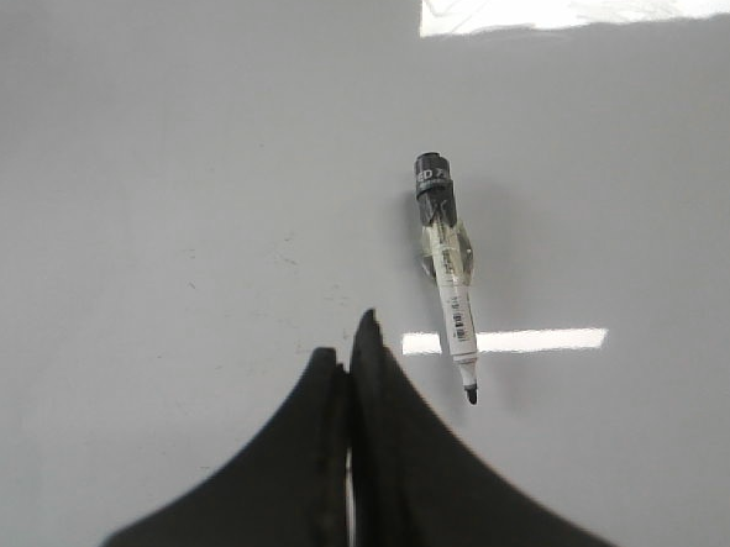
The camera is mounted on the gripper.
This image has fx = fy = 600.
Checking: how far is the surface at (416, 58) from my camera right now?
Answer:
approximately 14.7 inches
If I drew a straight line from the surface at (203, 66) to the surface at (416, 58), how long would it be?
Answer:
approximately 5.2 inches
Measure how far the surface at (52, 29) and the surface at (355, 50) are from each other.
Answer:
approximately 7.5 inches
Range to the surface at (418, 114)?
Answer:
approximately 14.5 inches
camera to the surface at (371, 163) distance pls
Answer:
approximately 14.3 inches
